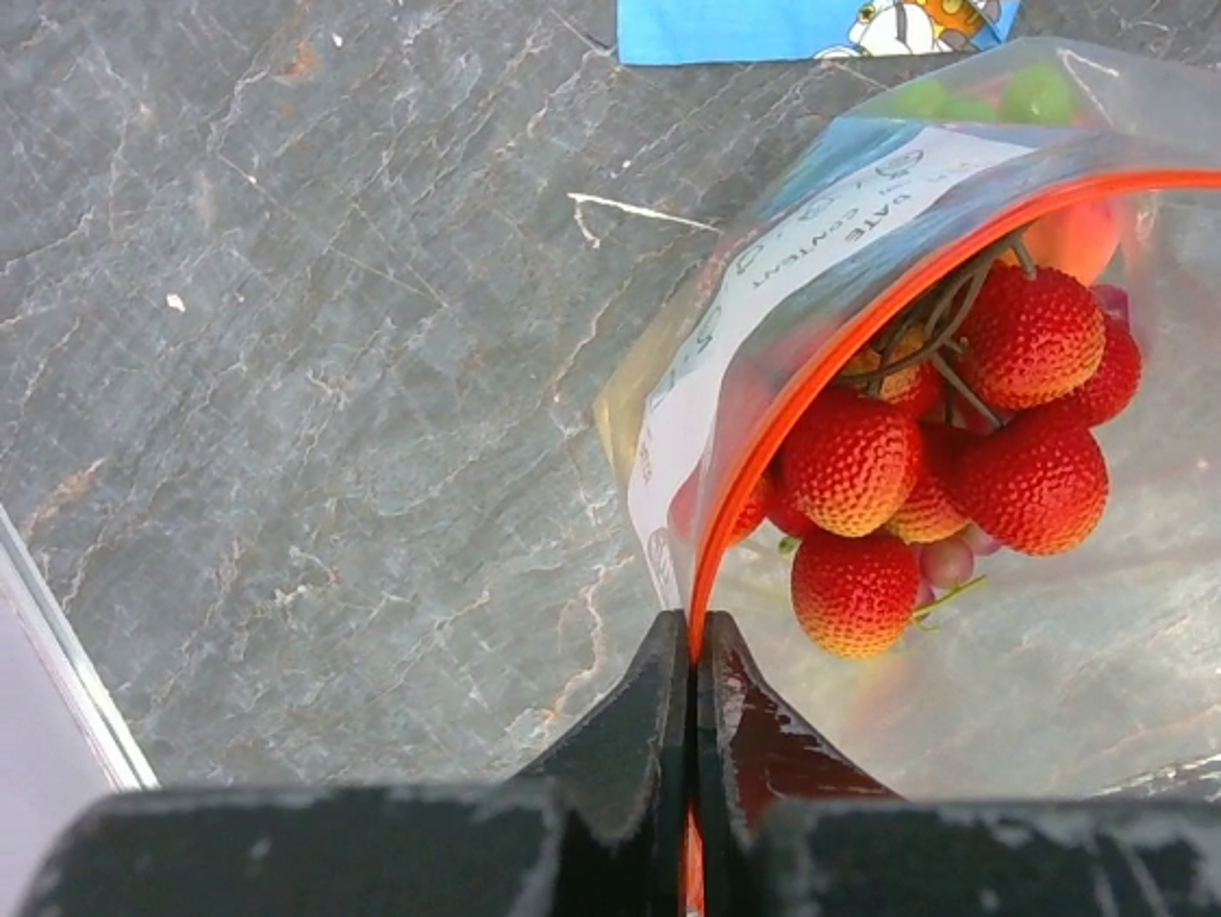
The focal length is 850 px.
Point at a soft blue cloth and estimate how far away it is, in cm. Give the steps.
Location: (698, 27)
Edges: (618, 29), (1009, 29)
Span in the image = 1009 - 618 = 391 px
True span ≈ 15.3 cm
Distance from the camera = focal length × true span / span in the image = 850 × 15.3 / 391 = 33.3 cm
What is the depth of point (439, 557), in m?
0.404
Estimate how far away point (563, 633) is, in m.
0.402
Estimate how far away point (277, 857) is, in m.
0.032
